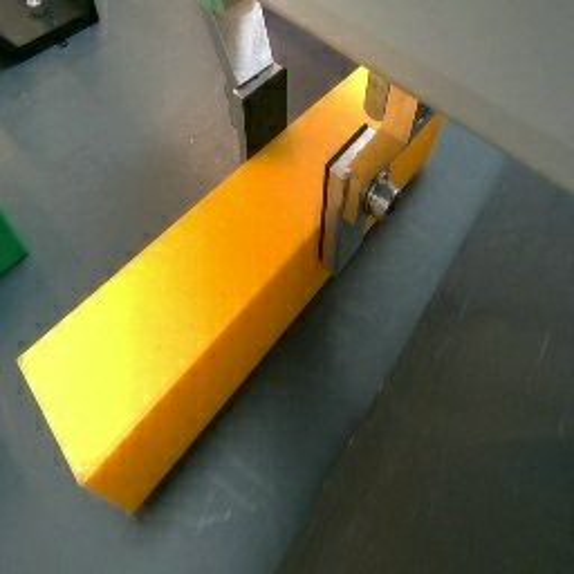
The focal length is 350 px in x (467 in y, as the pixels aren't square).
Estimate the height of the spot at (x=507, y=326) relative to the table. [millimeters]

37

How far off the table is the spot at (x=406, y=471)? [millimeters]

28

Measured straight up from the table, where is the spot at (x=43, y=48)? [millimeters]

0

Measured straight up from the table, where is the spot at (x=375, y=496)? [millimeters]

23

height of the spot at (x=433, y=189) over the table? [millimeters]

0

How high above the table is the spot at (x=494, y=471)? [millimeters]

46

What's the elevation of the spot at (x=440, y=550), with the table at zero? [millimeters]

41

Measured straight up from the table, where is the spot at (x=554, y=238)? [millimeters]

40

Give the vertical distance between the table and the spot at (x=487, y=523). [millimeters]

47

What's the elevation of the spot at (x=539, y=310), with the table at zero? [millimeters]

43

